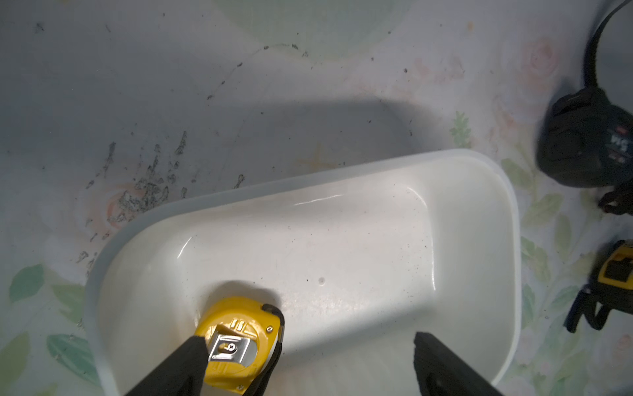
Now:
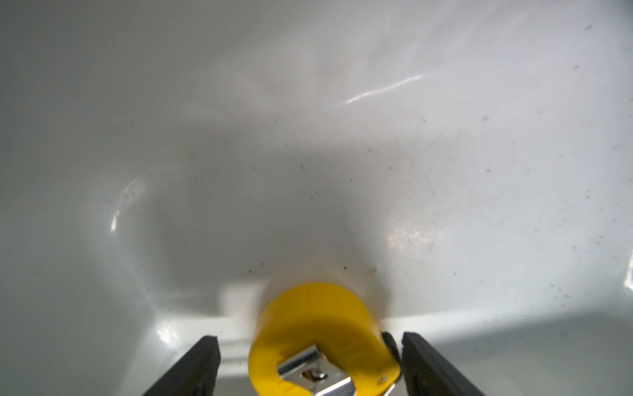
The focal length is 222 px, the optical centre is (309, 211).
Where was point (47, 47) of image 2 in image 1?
[180, 164]
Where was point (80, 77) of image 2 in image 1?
[190, 178]
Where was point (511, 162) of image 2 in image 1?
[371, 244]
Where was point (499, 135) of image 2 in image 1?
[366, 233]
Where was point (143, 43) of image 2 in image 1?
[227, 171]
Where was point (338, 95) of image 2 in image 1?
[306, 207]
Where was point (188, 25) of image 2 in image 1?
[250, 170]
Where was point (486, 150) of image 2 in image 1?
[362, 238]
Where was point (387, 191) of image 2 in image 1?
[323, 250]
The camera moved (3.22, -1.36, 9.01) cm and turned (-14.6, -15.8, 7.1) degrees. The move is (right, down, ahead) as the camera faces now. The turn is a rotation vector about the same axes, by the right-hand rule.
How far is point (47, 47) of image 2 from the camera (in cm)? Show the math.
Match in image 1: (180, 164)
Lens distortion: small, but non-square pixels can throw off triangulation
Depth by eye ≈ 7.1 cm
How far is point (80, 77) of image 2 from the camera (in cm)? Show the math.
Match in image 1: (190, 178)
Lens distortion: small, but non-square pixels can throw off triangulation
Depth by eye ≈ 7.3 cm
